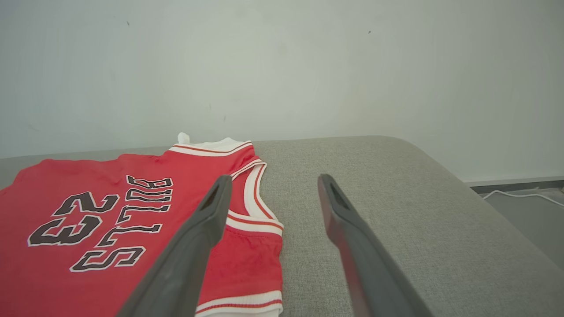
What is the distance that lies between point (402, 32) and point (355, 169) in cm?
40.4

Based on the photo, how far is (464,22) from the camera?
50.4cm

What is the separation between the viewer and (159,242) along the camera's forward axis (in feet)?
0.748

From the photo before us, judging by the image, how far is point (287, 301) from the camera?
0.606ft

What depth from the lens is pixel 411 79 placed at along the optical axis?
22.56 inches

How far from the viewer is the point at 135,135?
61.3 cm

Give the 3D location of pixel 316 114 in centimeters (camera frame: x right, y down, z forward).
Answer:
(10.1, -12.3, 60.9)

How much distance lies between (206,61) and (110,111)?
30.4cm

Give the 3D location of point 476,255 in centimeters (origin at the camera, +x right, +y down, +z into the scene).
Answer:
(20.9, 10.4, 21.9)

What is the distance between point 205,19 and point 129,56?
0.209 meters

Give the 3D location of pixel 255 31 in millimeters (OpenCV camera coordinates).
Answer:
(-57, -294, 498)

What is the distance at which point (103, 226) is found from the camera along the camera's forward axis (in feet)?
0.809

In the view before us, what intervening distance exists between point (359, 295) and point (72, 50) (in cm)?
74.1

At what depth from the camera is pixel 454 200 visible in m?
0.293

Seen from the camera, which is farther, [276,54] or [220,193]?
[276,54]

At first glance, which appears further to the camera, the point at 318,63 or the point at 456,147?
the point at 456,147

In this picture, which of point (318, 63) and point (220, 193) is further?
point (318, 63)

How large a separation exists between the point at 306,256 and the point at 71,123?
2.422ft

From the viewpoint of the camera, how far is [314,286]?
19.4cm

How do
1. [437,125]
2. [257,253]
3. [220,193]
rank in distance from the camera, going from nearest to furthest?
[220,193]
[257,253]
[437,125]

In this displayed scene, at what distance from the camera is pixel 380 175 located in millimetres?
340

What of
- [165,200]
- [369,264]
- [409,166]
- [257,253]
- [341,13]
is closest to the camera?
[369,264]

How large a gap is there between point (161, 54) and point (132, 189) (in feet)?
1.234
